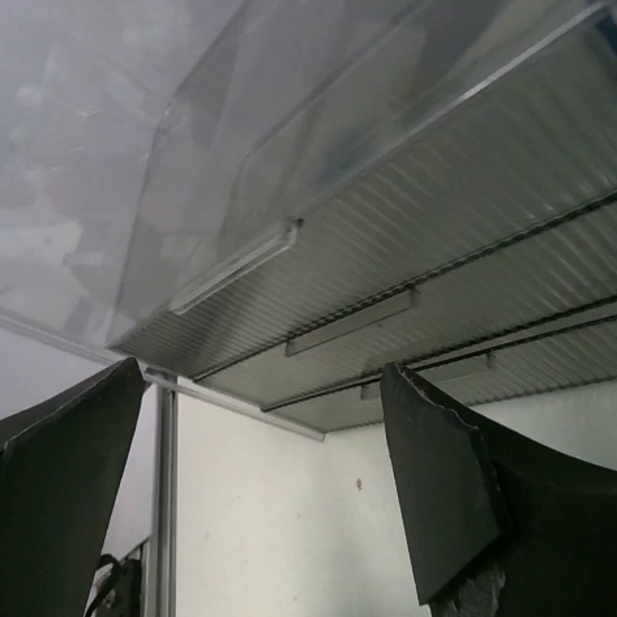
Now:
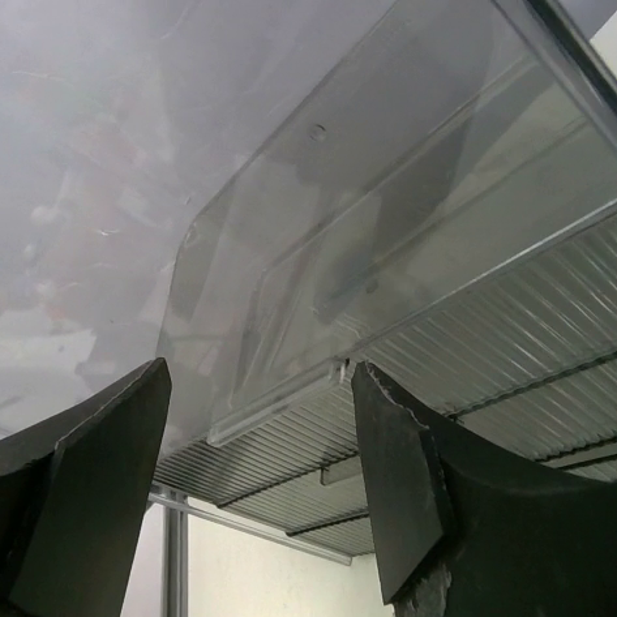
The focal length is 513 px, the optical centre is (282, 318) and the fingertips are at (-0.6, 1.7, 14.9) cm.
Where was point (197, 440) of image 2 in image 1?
[163, 310]
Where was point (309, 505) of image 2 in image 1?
[280, 381]
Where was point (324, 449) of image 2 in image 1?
[289, 321]
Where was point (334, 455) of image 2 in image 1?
[299, 328]
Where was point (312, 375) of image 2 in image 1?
[263, 238]
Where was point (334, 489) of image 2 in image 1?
[301, 364]
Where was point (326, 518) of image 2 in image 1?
[297, 394]
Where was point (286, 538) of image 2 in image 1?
[261, 414]
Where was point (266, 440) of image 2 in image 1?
[232, 311]
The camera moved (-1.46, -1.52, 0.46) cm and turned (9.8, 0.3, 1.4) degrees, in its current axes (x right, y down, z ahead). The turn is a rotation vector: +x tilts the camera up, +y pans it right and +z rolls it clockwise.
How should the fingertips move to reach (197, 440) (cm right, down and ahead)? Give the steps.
Match in image 1: (163, 310)
Lens distortion: small
Without the rotation = (163, 310) rotated by (-9.8, -0.3, -1.4) degrees = (160, 401)
Disparity in y = 401 - 440 = -39 px
Pixels from centre = 401 - 318 = 83 px
Depth = (focal length × move down - pixels from centre × move ahead) / disparity = (513 × (-1.52) - 83 × 0.46) / (-39) = (-779.76 - 38.18) / (-39) = -817.94 / (-39) = 21.0 cm
Right of the camera = (x - centre x) × depth / focal length = (197 - 282) × 21.0 / 513 = -3.5 cm
Down from the camera = (y - centre y) × depth / focal length = (440 - 318) × 21.0 / 513 = 5.0 cm
From the fingertips = (right, down, depth) - fingertips = (-3.5, 5.0, 21.0) - (-0.6, 1.7, 14.9) = (-2.9, 3.3, 6.1) cm
Would closing now pinch that exact spot? no
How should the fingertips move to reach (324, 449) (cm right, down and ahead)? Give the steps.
Match in image 1: (289, 321)
Lens distortion: small
Without the rotation = (289, 321) rotated by (-9.8, -0.3, -1.4) degrees = (288, 410)
Disparity in y = 410 - 449 = -39 px
Pixels from centre = 410 - 318 = 92 px
Depth = (focal length × move down - pixels from centre × move ahead) / disparity = (513 × (-1.52) - 92 × 0.46) / (-39) = (-779.76 - 42.32) / (-39) = -822.08 / (-39) = 21.1 cm
Right of the camera = (x - centre x) × depth / focal length = (324 - 282) × 21.1 / 513 = 1.7 cm
Down from the camera = (y - centre y) × depth / focal length = (449 - 318) × 21.1 / 513 = 5.4 cm
From the fingertips = (right, down, depth) - fingertips = (1.7, 5.4, 21.1) - (-0.6, 1.7, 14.9) = (2.3, 3.7, 6.2) cm
Would closing now pinch that exact spot? no
